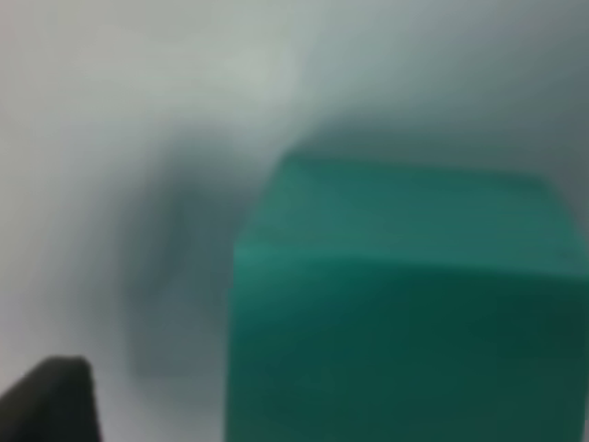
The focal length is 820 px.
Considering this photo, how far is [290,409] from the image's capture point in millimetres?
96

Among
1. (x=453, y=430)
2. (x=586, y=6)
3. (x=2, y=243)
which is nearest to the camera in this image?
(x=453, y=430)

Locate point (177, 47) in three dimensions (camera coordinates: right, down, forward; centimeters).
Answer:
(-1.7, -2.6, 12.3)

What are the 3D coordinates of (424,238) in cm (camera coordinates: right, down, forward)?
(1.5, 0.2, 9.7)

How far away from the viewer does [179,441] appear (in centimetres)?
14.1

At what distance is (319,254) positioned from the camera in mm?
91

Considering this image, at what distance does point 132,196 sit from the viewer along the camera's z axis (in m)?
0.131

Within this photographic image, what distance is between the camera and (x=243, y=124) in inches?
4.93

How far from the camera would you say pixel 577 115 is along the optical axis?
119mm

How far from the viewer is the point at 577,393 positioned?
0.300 ft

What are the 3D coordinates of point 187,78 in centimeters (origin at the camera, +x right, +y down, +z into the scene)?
(-1.6, -2.1, 12.4)

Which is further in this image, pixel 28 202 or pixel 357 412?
pixel 28 202

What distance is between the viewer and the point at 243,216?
130 mm

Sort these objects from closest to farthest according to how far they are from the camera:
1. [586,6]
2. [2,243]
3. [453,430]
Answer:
[453,430] → [586,6] → [2,243]

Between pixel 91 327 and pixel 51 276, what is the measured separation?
10 millimetres

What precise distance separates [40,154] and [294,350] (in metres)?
0.060

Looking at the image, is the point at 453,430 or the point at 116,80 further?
the point at 116,80

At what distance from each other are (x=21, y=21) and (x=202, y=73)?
0.028 meters

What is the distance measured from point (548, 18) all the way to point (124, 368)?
0.086 metres

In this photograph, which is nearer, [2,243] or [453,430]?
[453,430]

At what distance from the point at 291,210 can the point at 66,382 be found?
0.120ft

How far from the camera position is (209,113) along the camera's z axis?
0.126 meters
